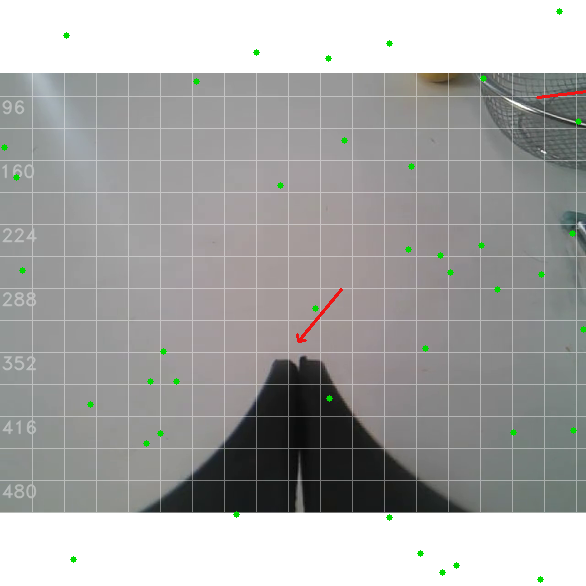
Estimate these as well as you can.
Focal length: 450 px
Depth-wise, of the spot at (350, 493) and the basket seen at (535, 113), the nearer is the spot at (350, 493).
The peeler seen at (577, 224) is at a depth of 29.6 centimetres.
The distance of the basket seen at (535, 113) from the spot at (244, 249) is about 20.6 centimetres.
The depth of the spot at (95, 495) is 20.8 centimetres.
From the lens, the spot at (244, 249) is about 31.1 centimetres away.
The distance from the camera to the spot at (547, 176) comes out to 33.8 centimetres.
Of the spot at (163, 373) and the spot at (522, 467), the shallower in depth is the spot at (522, 467).
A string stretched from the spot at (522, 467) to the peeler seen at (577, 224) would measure 17.3 centimetres.
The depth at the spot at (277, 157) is 38.5 centimetres.
